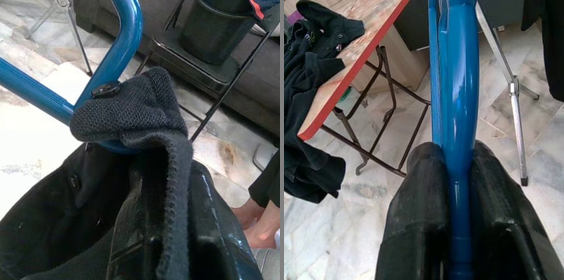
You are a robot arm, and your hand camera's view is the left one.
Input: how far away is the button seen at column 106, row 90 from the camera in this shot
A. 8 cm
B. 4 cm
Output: A.
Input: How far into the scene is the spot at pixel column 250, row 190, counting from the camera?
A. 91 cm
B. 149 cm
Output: A.
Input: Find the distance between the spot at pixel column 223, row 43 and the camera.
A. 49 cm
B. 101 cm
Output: B.
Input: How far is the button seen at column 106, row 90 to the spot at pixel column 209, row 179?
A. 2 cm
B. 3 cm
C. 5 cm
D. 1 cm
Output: C.
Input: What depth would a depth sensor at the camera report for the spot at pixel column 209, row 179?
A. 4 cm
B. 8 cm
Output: B.
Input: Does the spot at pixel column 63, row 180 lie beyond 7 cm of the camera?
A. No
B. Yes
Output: B.
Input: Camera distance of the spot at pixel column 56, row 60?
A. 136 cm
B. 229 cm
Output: A.
